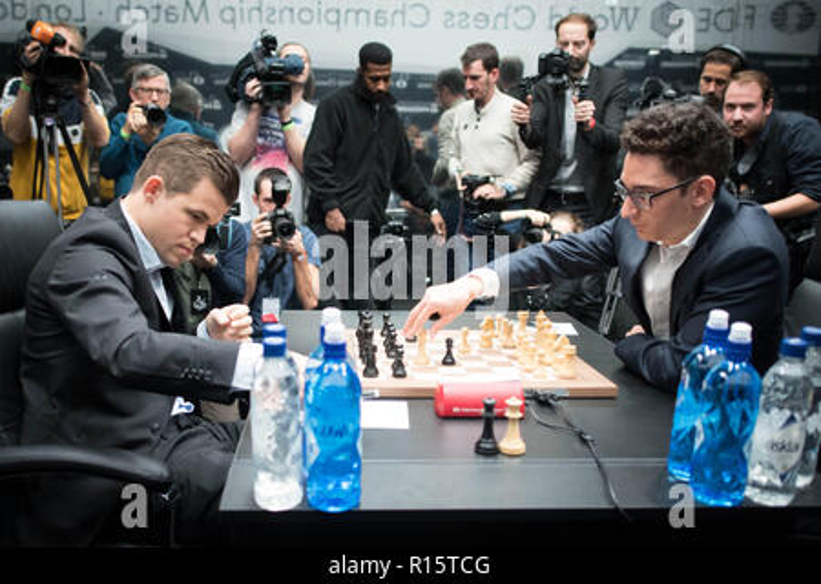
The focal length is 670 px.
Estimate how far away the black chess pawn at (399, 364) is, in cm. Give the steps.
Edges: (397, 346), (400, 378)
Real span ≈ 8.1 cm
Span in pixels = √((400 − 397)² + (378 − 346)²) = 32 px
Depth = focal length × real span / span in pixels = 670 × 8.1 / 32 = 169.6 cm
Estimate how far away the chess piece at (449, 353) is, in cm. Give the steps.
Edges: (448, 337), (448, 366)
Real span ≈ 7.8 cm
Span in pixels = 366 − 337 = 29 px
Depth = focal length × real span / span in pixels = 670 × 7.8 / 29 = 180.2 cm
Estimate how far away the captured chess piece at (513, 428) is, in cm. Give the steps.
Edges: (509, 397), (512, 456)
Real span ≈ 11.6 cm
Span in pixels = √((512 − 509)² + (456 − 397)²) = 59 px
Depth = focal length × real span / span in pixels = 670 × 11.6 / 59 = 131.7 cm
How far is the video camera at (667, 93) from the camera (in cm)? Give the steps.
Edges: (634, 104), (701, 96)
Real span ≈ 34.2 cm
Span in pixels = √((701 − 634)² + (104 − 96)²) = 67 px
Depth = focal length × real span / span in pixels = 670 × 34.2 / 67 = 342.0 cm
